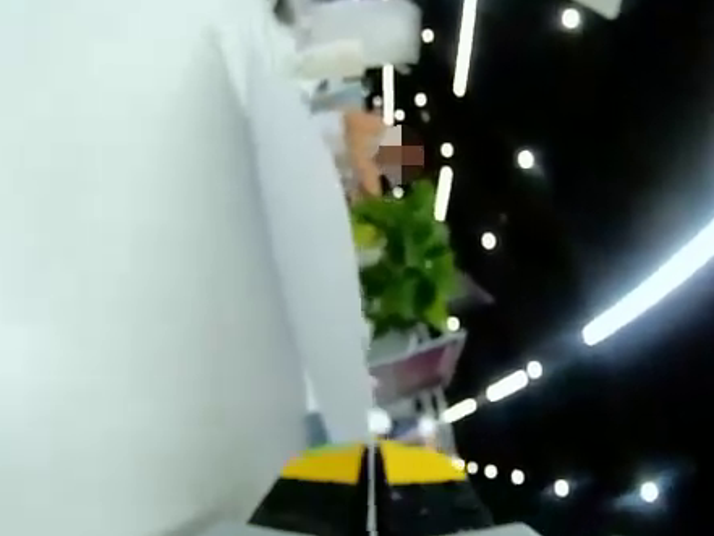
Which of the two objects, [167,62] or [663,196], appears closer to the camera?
[167,62]

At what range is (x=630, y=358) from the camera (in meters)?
2.166

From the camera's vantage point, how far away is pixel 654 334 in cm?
188.9

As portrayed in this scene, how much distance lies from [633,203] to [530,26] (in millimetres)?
1987

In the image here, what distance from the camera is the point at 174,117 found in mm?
104

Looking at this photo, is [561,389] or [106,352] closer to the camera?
[106,352]

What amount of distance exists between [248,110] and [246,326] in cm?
15.5

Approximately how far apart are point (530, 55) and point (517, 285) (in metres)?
2.631

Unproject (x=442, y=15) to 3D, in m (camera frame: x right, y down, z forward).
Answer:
(1.160, -3.730, 3.974)

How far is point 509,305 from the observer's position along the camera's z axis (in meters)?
4.037

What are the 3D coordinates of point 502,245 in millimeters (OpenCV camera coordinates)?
(1788, -294, 4010)

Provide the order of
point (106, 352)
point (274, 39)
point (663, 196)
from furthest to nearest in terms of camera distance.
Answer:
1. point (663, 196)
2. point (274, 39)
3. point (106, 352)

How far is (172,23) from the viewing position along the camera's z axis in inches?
3.79

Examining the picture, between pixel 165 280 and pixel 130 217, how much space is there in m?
0.022

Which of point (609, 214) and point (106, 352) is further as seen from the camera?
point (609, 214)

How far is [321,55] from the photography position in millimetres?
501

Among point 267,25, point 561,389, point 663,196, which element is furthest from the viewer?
point 561,389

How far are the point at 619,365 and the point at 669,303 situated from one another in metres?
0.841

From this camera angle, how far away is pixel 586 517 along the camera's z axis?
8.423ft

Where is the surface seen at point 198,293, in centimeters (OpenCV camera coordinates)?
(-5.5, 0.8, 11.0)

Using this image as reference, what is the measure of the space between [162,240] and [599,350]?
3.450 metres

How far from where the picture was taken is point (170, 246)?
9.5 cm

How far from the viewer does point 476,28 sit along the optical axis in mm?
3292
